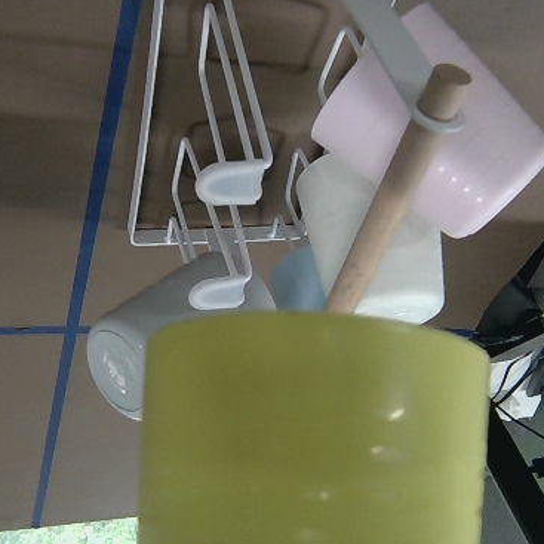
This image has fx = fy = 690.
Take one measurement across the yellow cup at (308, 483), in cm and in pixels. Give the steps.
Physical span ≈ 5.9 cm
Edge pixels: (141, 477), (483, 490)
Span in the image = √((483 - 141)² + (490 - 477)²) = 342 px
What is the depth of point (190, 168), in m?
0.451
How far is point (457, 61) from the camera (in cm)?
28.3
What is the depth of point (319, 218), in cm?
35.6
